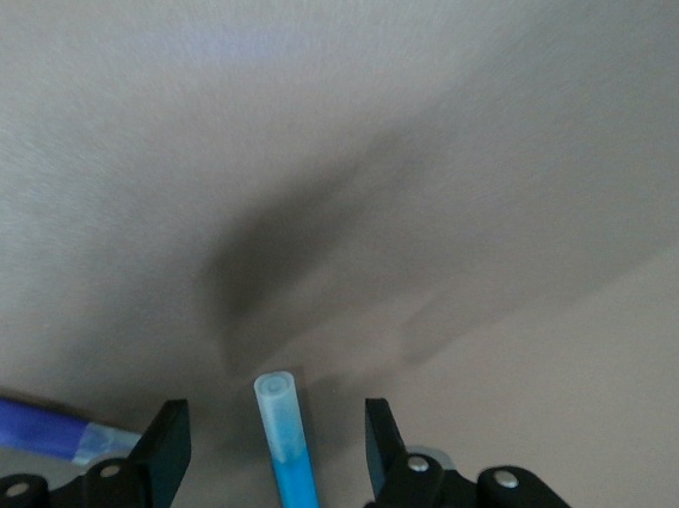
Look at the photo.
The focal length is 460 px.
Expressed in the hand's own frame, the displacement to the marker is 0.4cm right, 2.4cm down and 1.6cm forward.
